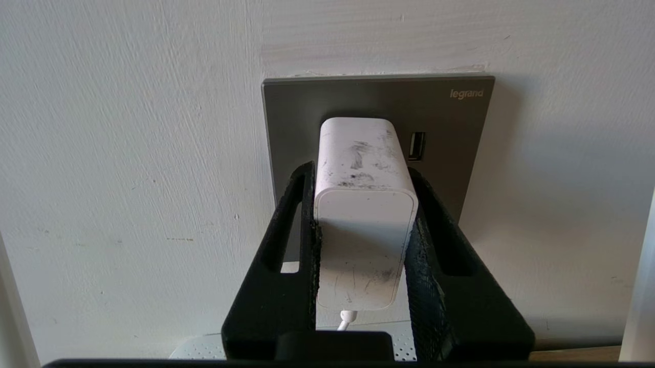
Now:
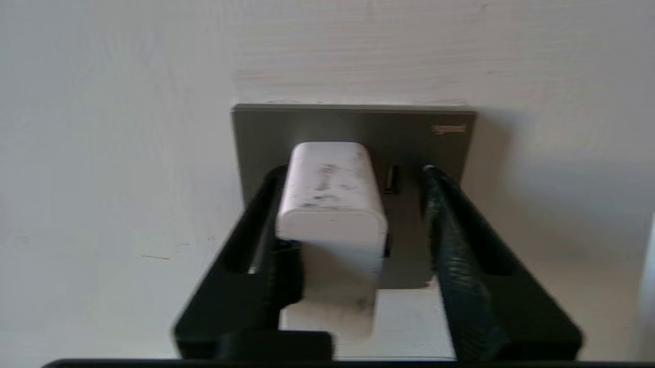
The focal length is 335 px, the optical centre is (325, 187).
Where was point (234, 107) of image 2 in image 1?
[262, 82]
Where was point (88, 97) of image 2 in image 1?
[112, 79]
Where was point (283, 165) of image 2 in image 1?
[311, 138]
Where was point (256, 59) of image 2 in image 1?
[282, 33]
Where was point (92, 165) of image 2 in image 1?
[116, 149]
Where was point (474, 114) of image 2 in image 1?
[491, 79]
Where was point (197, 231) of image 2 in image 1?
[221, 210]
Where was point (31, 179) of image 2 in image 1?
[54, 167]
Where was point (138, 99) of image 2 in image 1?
[164, 79]
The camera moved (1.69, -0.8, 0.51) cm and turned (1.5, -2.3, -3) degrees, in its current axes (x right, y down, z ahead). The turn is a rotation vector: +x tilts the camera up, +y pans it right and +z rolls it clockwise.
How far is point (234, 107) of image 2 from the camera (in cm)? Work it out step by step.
Match in image 1: (262, 82)
Lens distortion: small
Corrected for the turn = (262, 82) rotated by (-1.5, 2.3, 3) degrees = (282, 89)
Parallax in x = 282 - 234 = 48 px
Pixels from centre = 282 - 325 = -43 px
Depth = (focal length * move right - pixels from centre * move ahead) / parallax = (335 * 1.69 - (-43) * 0.51) / 48 = (566.15 - (-21.93)) / 48 = 588.08 / 48 = 12.3 cm
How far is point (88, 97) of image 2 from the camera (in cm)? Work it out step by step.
Match in image 1: (112, 79)
Lens distortion: small
Corrected for the turn = (112, 79) rotated by (-1.5, 2.3, 3) degrees = (138, 81)
Parallax in x = 138 - 88 = 50 px
Pixels from centre = 138 - 325 = -187 px
Depth = (focal length * move right - pixels from centre * move ahead) / parallax = (335 * 1.69 - (-187) * 0.51) / 50 = (566.15 - (-95.37)) / 50 = 661.52 / 50 = 13.2 cm
